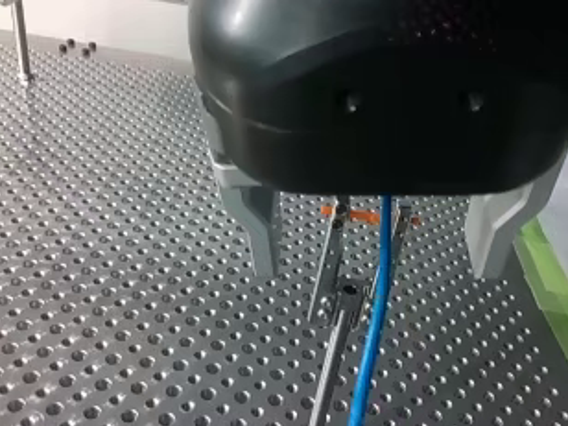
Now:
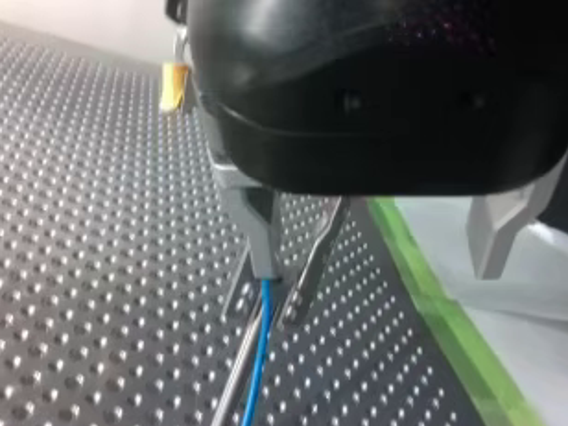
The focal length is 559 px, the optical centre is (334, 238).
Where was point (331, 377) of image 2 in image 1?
[438, 371]
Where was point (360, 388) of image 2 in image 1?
[468, 383]
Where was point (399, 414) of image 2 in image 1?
[506, 410]
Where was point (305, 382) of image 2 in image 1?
[411, 375]
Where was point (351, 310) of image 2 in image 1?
[465, 308]
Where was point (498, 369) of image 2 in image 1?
out of view
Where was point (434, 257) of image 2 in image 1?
[565, 252]
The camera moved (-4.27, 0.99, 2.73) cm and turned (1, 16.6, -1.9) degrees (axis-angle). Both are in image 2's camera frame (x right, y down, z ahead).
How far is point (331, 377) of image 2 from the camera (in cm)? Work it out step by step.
Same point in image 1: (438, 371)
Lens distortion: small
Without the rotation = (438, 371) rotated by (-1, -16.6, 1.9) degrees = (270, 381)
Parallax in x = 270 - 331 = -61 px
Pixels from centre = 270 - 334 = -64 px
Depth = (focal length * move right - pixels from centre * move ahead) / parallax = (559 * (-4.27) - (-64) * 2.73) / (-61) = (-2386.93 - (-174.72)) / (-61) = -2212.21 / (-61) = 36.3 cm
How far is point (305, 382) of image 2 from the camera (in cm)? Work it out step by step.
Same point in image 1: (411, 375)
Lens distortion: small
Without the rotation = (411, 375) rotated by (-1, -16.6, 1.9) degrees = (243, 386)
Parallax in x = 243 - 305 = -62 px
Pixels from centre = 243 - 334 = -91 px
Depth = (focal length * move right - pixels from centre * move ahead) / parallax = (559 * (-4.27) - (-91) * 2.73) / (-62) = (-2386.93 - (-248.43)) / (-62) = -2138.5 / (-62) = 34.5 cm
